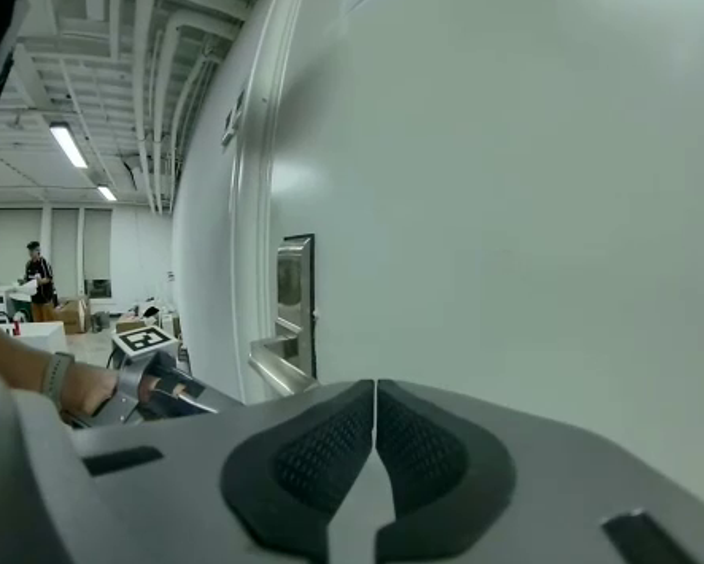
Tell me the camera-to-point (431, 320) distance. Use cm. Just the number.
15.1
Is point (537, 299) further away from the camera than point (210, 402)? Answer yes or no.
no
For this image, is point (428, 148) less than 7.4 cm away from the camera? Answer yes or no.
no
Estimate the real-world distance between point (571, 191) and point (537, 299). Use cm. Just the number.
5.7
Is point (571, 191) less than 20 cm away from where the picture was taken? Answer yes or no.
yes
